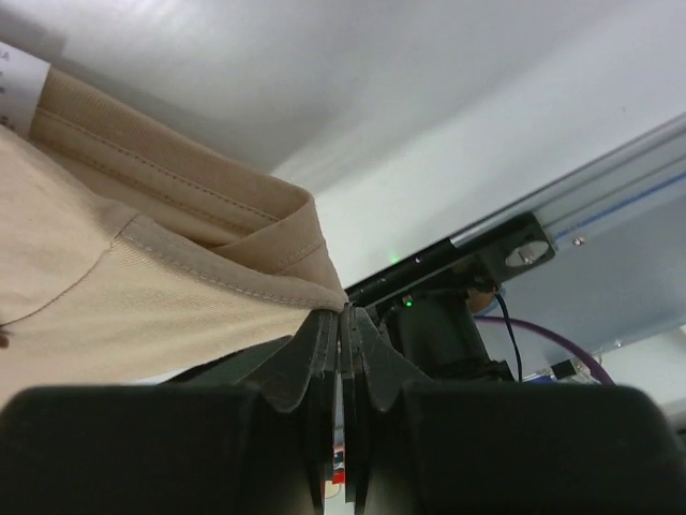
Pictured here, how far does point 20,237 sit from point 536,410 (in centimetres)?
16.7

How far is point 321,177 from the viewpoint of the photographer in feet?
0.628

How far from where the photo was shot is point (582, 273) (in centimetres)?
36.0

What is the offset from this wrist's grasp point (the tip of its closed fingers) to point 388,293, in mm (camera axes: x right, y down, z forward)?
(36, 7, 144)

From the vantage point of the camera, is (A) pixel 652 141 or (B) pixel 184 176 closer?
(B) pixel 184 176

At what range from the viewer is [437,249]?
270 millimetres

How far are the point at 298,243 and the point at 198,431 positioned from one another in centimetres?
10.4

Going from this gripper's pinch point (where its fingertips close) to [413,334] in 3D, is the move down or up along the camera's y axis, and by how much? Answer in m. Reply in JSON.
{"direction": "down", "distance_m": 0.032}

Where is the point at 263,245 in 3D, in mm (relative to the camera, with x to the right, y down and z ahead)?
(-24, -3, 130)

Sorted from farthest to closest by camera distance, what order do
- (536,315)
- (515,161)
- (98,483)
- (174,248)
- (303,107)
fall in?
(536,315) → (515,161) → (303,107) → (174,248) → (98,483)

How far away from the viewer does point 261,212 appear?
14.5 centimetres

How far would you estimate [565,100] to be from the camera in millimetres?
184

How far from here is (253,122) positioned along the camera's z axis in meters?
0.158

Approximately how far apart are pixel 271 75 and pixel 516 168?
137 millimetres

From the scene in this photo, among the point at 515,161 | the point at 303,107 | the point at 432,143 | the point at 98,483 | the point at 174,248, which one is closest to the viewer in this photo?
the point at 98,483

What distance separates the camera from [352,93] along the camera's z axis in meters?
0.157

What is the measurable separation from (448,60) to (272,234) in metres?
0.092

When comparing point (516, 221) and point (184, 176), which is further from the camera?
point (516, 221)

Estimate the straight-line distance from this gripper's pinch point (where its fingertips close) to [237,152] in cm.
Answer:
7.4

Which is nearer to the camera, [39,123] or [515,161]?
[39,123]

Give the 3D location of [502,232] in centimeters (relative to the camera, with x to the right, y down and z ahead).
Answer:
(10.1, -1.5, 26.2)

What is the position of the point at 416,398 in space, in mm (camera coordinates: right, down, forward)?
(6, 11, 33)

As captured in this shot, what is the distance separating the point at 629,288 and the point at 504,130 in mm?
333

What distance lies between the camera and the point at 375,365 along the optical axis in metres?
0.088

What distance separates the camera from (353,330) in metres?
0.114

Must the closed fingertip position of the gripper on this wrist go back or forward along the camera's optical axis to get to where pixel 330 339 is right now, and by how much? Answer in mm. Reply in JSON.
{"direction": "back", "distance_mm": 40}

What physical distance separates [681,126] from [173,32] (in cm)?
24.8
